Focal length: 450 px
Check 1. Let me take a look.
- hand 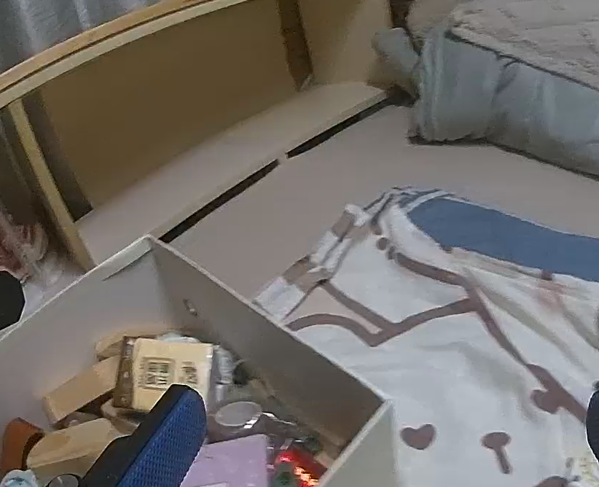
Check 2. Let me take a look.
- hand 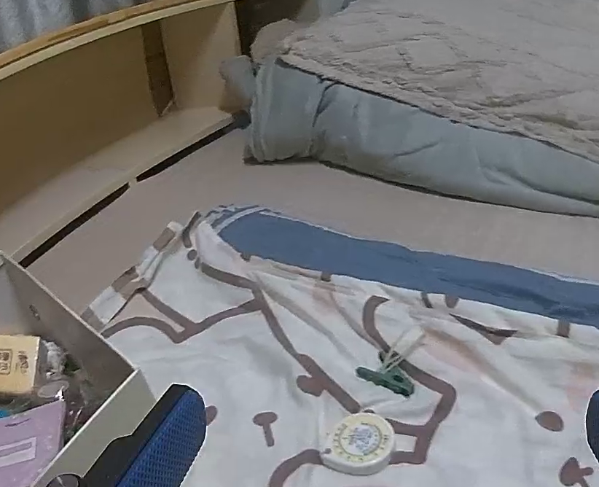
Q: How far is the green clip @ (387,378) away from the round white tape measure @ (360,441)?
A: 6.5 centimeters
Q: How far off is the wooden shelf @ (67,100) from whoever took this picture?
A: 85.7 centimeters
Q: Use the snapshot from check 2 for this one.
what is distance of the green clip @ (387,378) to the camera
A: 35.8 centimeters
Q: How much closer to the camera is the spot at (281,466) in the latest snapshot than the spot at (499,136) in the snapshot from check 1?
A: 30.6 centimeters
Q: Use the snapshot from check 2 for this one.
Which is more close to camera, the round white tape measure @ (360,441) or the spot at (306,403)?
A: the round white tape measure @ (360,441)
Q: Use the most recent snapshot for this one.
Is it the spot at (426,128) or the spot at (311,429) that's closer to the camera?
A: the spot at (311,429)
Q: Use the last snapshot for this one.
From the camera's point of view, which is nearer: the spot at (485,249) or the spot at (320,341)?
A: the spot at (320,341)
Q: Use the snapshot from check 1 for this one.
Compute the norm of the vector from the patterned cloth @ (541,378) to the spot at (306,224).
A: 35.3 centimeters
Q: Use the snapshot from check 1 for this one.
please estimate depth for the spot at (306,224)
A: 57.4 centimeters
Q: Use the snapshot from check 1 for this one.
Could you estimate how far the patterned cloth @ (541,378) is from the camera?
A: 29.3 centimeters
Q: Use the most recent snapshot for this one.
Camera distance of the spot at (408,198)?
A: 64.4 centimeters
